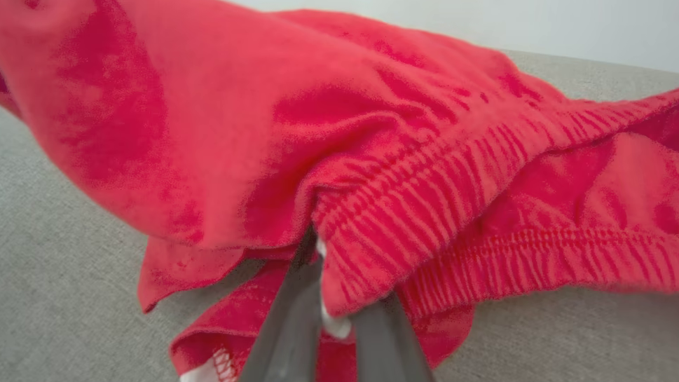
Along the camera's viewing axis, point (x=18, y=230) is 16.8cm out.
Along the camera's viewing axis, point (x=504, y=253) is 10.1cm out.
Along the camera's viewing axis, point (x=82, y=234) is 16.2cm out.
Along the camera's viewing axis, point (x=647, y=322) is 11.1cm out.
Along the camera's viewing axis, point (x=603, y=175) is 10.7cm out.
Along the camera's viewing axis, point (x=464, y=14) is 42.8cm out.
